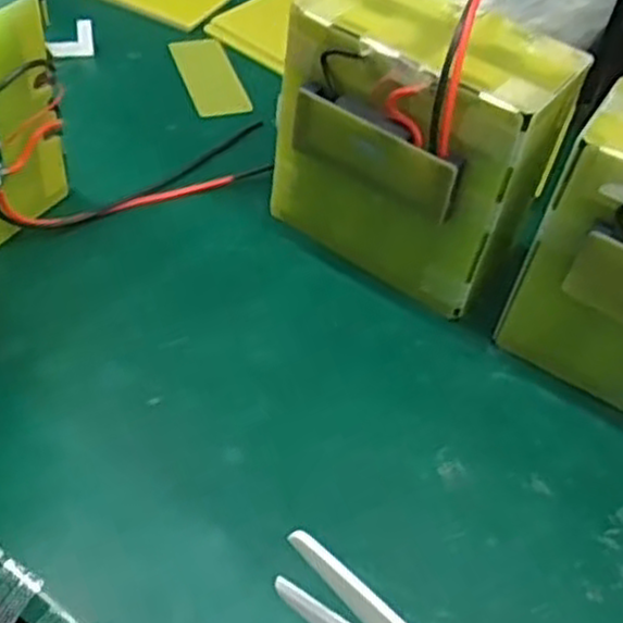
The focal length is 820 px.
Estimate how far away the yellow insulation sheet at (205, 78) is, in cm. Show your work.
Endpoints: (192, 40), (227, 116)
Real span ~ 6.3 cm
Span in pixels = sqrt((227 - 192)**2 + (116 - 40)**2) = 84 px
Depth = focal length * real span / span in pixels = 820 * 6.3 / 84 = 61.5 cm
